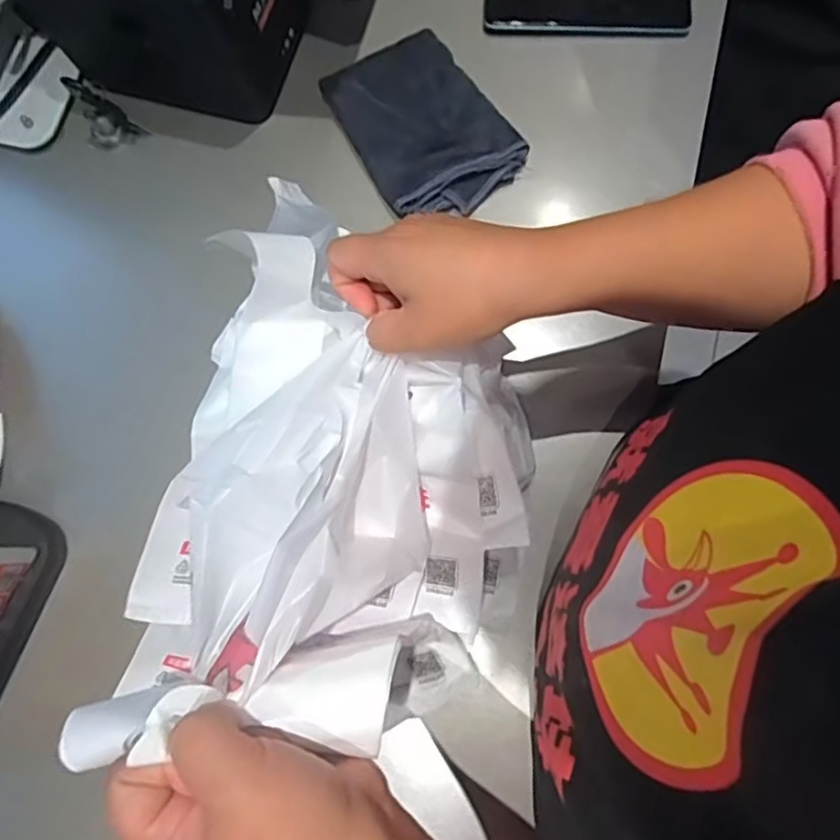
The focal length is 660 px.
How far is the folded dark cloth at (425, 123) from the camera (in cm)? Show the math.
Edges: (380, 49), (476, 210)
Actual size ≈ 13.8 cm
Size in the image = √((476 − 380)² + (210 − 49)²) = 187 px
Distance from the camera = focal length × actual size / size in the image = 660 × 13.8 / 187 = 48.7 cm
